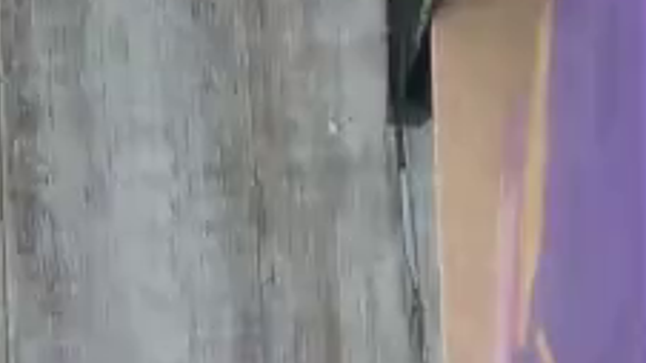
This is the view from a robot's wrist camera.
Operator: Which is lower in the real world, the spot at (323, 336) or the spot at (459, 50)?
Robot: The spot at (323, 336).
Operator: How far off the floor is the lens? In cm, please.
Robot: 37.2 cm.
